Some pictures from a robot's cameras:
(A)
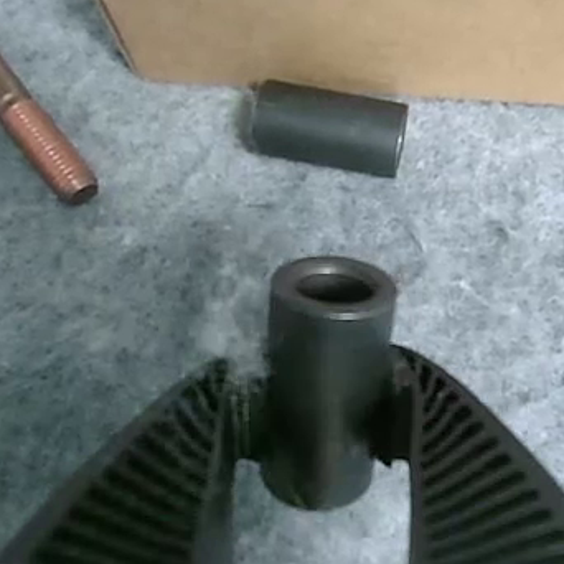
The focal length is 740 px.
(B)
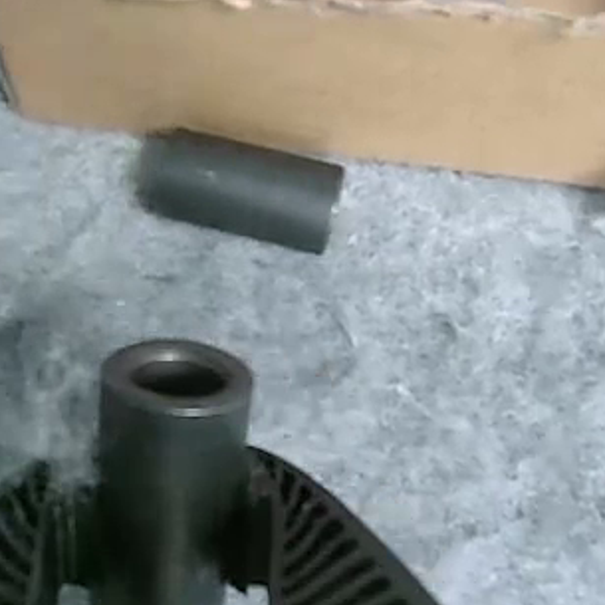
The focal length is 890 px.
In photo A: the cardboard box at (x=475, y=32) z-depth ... 6 inches
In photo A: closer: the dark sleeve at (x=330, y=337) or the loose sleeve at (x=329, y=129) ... The dark sleeve
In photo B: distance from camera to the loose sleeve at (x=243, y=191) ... 7 inches
